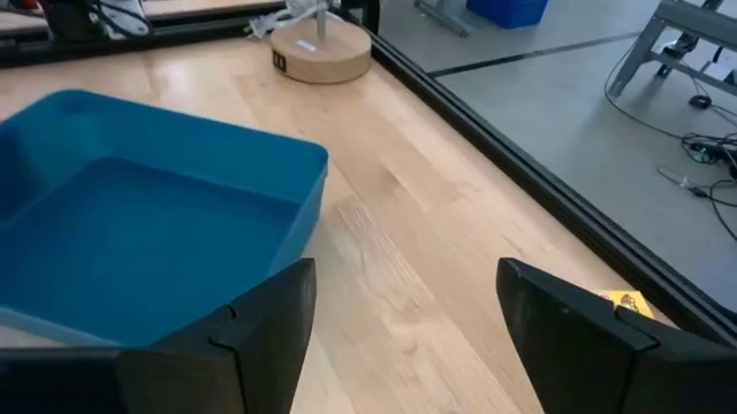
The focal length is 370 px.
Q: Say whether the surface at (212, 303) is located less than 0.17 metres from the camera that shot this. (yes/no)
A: No.
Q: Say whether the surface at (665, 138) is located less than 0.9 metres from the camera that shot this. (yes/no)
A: No.
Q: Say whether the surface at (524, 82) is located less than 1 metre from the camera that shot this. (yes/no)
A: No.
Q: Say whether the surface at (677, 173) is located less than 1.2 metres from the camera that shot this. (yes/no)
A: No.
